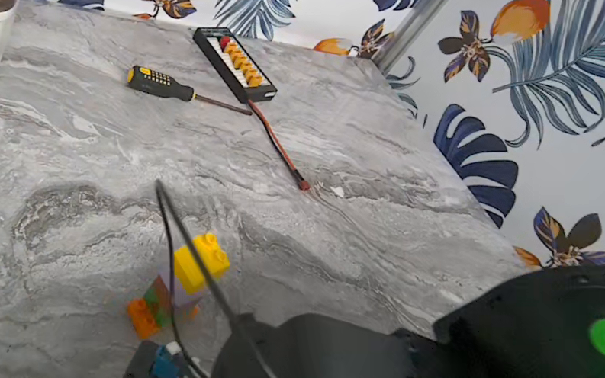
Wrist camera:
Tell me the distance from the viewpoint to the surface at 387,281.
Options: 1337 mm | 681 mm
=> 681 mm
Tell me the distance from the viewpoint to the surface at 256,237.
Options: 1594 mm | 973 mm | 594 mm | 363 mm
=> 594 mm
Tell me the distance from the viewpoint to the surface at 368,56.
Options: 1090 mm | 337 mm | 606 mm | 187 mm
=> 1090 mm
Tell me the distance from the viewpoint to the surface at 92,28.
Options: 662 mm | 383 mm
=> 662 mm
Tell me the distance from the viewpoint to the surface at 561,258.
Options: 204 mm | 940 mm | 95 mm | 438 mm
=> 940 mm
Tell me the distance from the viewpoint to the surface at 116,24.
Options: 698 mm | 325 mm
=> 698 mm
